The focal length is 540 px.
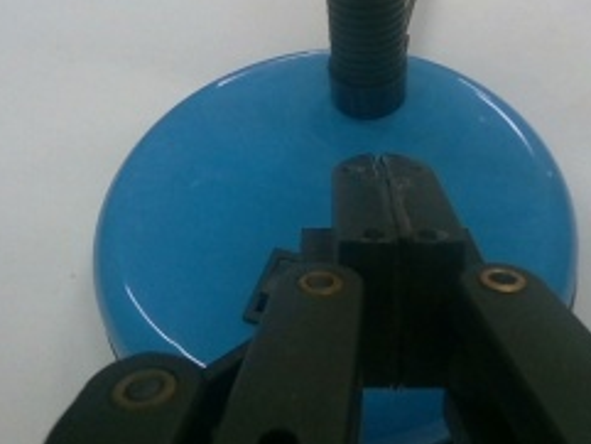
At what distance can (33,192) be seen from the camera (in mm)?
196

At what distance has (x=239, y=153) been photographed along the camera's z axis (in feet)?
0.53

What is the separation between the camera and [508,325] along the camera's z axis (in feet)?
0.21

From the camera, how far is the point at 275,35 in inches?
9.30

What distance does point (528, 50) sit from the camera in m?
0.21

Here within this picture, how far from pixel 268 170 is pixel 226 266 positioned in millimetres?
33

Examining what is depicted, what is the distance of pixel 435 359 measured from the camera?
0.267 ft

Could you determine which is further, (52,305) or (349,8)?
(52,305)

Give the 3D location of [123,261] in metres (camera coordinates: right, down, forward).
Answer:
(-0.045, 0.010, 0.146)

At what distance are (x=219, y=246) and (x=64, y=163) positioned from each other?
9.2 centimetres

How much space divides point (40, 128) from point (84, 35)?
6.0 cm

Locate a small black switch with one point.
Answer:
[261,298]

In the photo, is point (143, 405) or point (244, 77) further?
point (244, 77)

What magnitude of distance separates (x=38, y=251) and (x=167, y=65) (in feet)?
0.32

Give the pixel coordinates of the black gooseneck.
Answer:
[366,11]

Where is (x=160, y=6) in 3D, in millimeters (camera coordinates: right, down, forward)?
(-64, -104, 258)

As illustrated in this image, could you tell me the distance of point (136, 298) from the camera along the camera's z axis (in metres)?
0.14

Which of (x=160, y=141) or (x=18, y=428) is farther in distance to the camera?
(x=160, y=141)

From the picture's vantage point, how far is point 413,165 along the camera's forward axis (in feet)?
0.35
